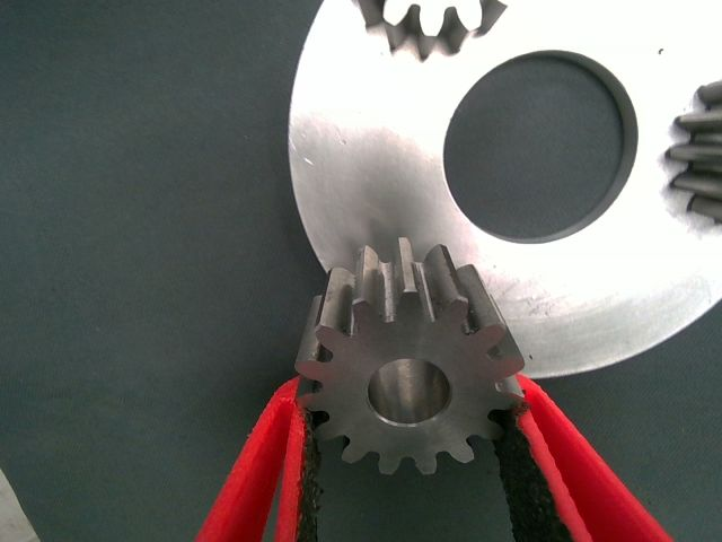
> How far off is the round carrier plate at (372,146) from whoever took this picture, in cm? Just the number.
12
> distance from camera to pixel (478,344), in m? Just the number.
0.07
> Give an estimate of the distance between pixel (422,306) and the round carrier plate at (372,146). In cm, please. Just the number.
6
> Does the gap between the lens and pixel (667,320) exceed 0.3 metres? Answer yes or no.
No.
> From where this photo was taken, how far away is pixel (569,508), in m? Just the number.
0.06
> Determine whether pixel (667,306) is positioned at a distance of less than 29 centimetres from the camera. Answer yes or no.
Yes.
